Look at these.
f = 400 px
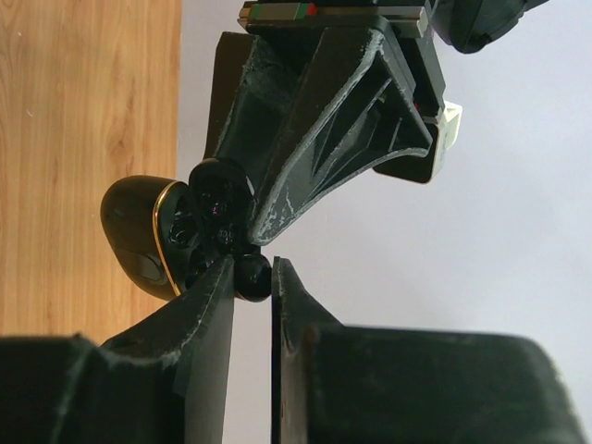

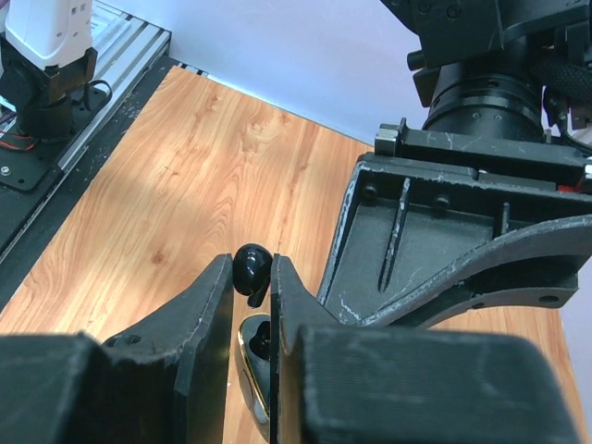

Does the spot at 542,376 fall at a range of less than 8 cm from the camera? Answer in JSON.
{"result": true}
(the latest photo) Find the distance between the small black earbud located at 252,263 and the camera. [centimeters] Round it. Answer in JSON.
{"result_cm": 14}
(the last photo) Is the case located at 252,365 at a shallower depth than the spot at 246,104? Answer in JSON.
{"result": true}
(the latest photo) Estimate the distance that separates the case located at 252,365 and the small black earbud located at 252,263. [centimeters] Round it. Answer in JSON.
{"result_cm": 5}
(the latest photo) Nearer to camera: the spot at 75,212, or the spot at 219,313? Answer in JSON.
{"result": "spot at 219,313"}
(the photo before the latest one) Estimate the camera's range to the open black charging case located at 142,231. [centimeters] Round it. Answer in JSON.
{"result_cm": 12}
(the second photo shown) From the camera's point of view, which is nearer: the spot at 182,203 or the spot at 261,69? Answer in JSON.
{"result": "spot at 182,203"}
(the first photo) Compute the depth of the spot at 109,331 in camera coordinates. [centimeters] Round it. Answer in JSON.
{"result_cm": 45}
